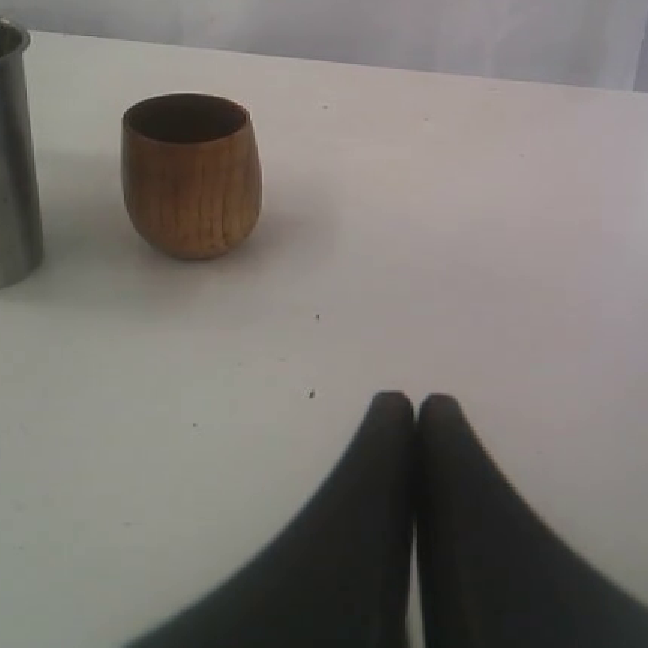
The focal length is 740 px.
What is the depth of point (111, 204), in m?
0.49
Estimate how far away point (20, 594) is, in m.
0.27
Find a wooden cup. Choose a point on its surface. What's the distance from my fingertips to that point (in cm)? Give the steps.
Where the fingertips would meet: pixel (417, 478), depth ≈ 12.0 cm
Wooden cup: pixel (191, 156), depth ≈ 41.1 cm
Forward = object depth − fingertip depth = 41.1 − 12.0 = 29.1 cm
Right of the fingertips ≈ -12.2 cm
Down from the fingertips ≈ -9.7 cm
Straight-line distance = √(forward² + right² + down²) = √(29.1² + (-12.2)² + (-9.7)²) = 33.0 cm
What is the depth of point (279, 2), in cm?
74.9
